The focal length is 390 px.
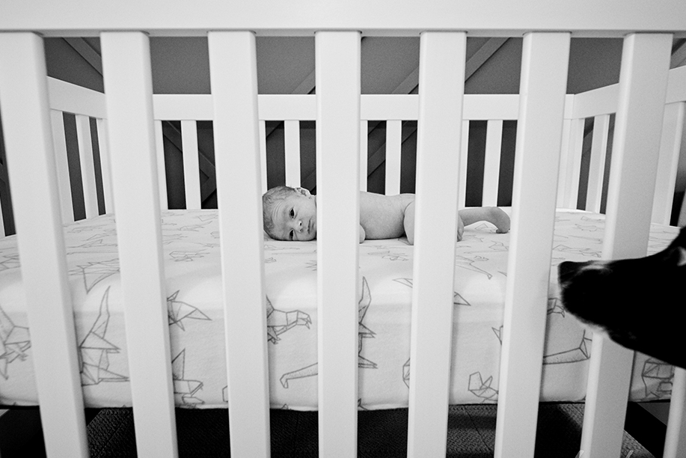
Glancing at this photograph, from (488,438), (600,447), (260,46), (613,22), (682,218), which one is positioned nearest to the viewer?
(613,22)

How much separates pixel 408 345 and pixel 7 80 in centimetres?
56

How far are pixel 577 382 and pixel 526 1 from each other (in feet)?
1.64

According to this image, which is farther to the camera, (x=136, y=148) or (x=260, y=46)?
(x=260, y=46)

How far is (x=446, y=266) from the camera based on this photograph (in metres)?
0.46

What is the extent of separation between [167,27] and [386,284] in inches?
15.9

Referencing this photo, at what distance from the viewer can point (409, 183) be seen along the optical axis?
1.64m

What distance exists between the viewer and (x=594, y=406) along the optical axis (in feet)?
1.56

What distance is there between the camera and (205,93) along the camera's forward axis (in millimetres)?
1603

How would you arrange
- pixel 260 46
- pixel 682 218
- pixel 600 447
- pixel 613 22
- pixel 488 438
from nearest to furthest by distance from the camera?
1. pixel 613 22
2. pixel 600 447
3. pixel 488 438
4. pixel 682 218
5. pixel 260 46

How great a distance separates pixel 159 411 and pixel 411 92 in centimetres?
146

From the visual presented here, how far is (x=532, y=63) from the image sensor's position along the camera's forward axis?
1.37 feet

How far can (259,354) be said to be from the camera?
488mm

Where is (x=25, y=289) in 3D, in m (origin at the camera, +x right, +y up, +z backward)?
(-0.37, -0.07, -0.49)

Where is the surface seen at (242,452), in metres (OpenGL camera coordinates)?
(-0.12, -0.28, -0.51)

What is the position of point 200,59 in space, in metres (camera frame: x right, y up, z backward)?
(-0.58, 0.70, -1.63)

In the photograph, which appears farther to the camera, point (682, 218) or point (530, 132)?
point (682, 218)

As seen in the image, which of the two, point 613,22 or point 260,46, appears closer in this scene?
point 613,22

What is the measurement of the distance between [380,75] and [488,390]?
4.52 ft

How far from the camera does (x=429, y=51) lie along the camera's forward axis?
0.42 meters

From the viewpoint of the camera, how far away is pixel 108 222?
3.65 feet

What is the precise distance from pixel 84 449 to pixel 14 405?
129 mm

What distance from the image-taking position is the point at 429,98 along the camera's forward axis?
1.39 ft
